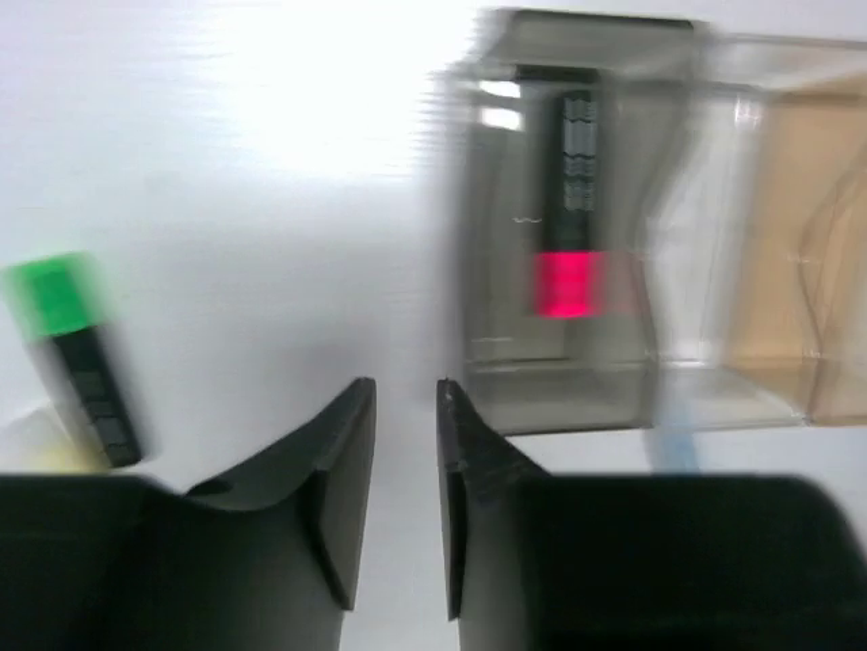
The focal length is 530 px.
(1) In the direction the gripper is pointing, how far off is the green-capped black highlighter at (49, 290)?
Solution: It's 8.1 cm.
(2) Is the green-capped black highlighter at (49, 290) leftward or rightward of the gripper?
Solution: Left, judging by the image.
